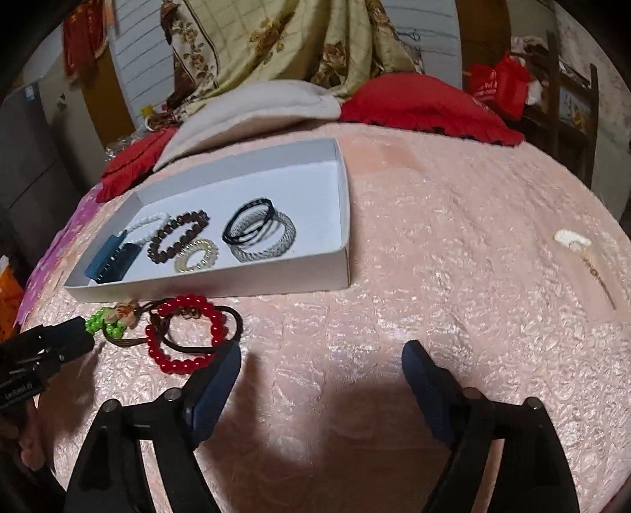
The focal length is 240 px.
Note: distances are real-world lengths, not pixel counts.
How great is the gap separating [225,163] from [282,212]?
0.511 ft

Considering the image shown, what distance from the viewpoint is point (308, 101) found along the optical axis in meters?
0.358

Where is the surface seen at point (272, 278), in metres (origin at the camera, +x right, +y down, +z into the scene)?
(-0.027, -0.001, 0.145)

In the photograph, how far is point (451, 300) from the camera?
0.132 meters

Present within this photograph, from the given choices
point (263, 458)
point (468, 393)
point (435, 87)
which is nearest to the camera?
point (468, 393)

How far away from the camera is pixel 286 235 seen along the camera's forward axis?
7.46 inches

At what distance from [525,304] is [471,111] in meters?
0.397

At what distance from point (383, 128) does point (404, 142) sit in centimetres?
8.9

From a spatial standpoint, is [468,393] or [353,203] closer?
[468,393]

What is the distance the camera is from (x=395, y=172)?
0.238m

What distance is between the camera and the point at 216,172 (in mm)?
295

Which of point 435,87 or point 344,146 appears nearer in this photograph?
point 344,146

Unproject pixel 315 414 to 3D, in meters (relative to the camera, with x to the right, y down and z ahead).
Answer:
(-0.001, 0.065, 0.106)

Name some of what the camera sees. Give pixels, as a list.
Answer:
- striped grey band [272,236]
- dark hair tie [233,327]

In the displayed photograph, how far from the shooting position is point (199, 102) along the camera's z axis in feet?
2.300

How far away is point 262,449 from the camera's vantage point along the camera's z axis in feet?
0.315

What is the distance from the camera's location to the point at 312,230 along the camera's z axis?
195 millimetres

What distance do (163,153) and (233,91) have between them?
0.713 feet
